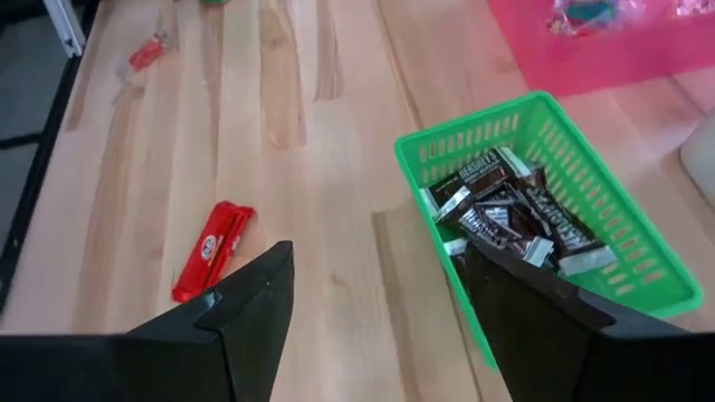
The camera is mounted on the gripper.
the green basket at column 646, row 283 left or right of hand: right
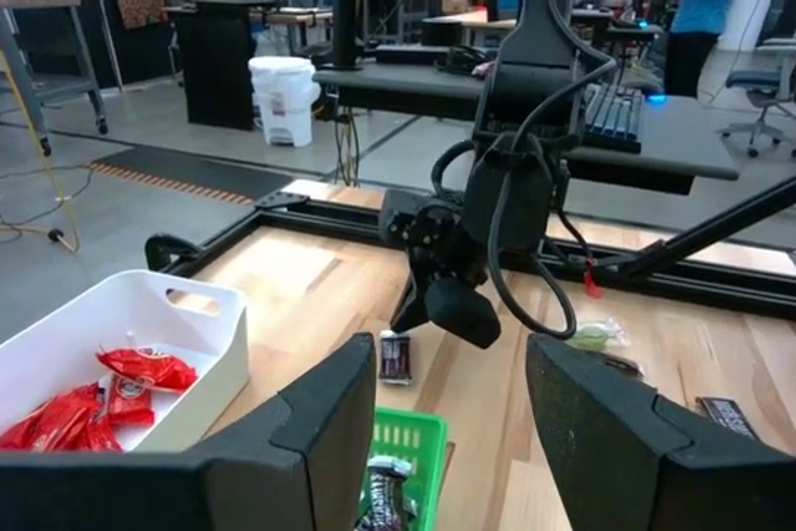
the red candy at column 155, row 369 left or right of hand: left
